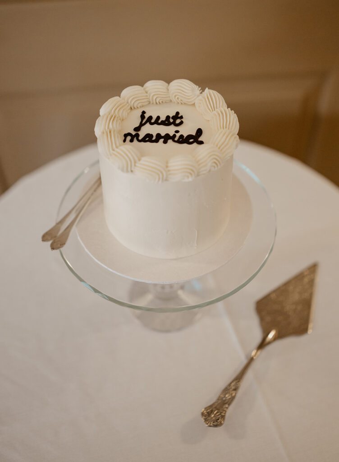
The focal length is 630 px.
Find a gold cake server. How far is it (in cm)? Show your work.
Position in the image: (275, 327)
Endpoints: (207, 424), (316, 263)
Size in the image = sqrt((316 - 207)^2 + (424 - 263)^2) = 194 px
Physical size ≈ 24.2 cm
Depth = focal length * physical size / size in the image = 630 * 24.2 / 194 = 78.6 cm
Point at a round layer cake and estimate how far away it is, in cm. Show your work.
Position in the image: (167, 168)
Endpoints: (164, 81), (168, 257)
Size in the image = sqrt((168 - 164)^2 + (257 - 81)^2) = 176 px
Physical size ≈ 18.3 cm
Depth = focal length * physical size / size in the image = 630 * 18.3 / 176 = 65.5 cm
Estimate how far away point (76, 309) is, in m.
0.801
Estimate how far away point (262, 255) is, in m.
0.700
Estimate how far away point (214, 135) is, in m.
0.645
